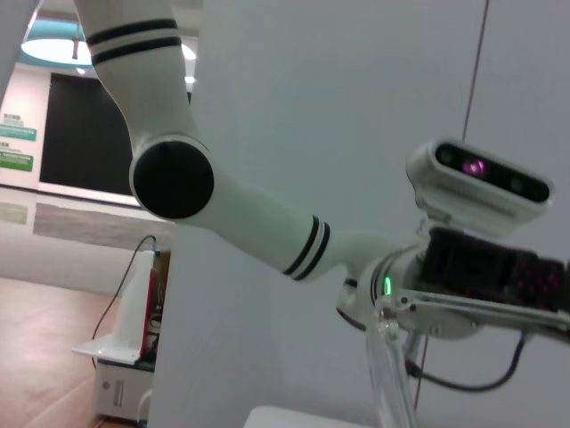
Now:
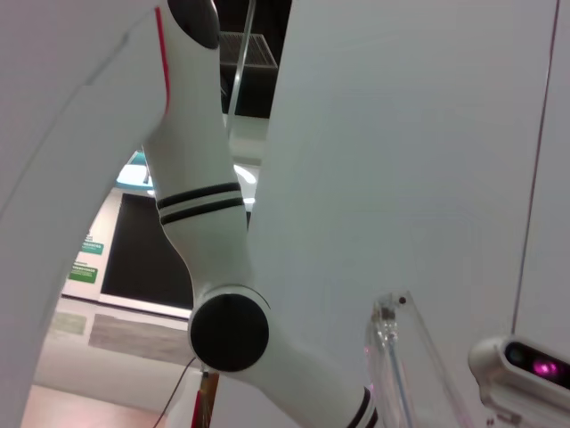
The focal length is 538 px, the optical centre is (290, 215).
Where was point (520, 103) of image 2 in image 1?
out of view
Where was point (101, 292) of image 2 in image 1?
[40, 180]
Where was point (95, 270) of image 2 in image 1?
[31, 158]
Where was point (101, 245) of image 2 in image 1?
[34, 131]
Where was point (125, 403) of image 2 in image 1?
[77, 287]
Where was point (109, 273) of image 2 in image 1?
[46, 160]
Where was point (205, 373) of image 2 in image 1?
[156, 252]
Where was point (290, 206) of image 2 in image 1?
[237, 68]
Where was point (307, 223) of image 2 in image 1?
[255, 86]
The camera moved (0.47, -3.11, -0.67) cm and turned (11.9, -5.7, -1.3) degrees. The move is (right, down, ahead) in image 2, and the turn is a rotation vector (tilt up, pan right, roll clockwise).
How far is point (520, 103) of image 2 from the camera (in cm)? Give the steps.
Same point in image 1: out of view, so can't triangulate
Depth by eye ≈ 73.4 cm
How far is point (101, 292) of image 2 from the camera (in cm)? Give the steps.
Same point in image 1: (40, 180)
Lens distortion: small
With the camera's turn undone = (40, 180) rotated by (-11.9, 5.7, 1.3) degrees = (101, 287)
Disparity in y = 287 − 292 = -5 px, too small to triangulate
Depth by eye ≈ 513.7 cm
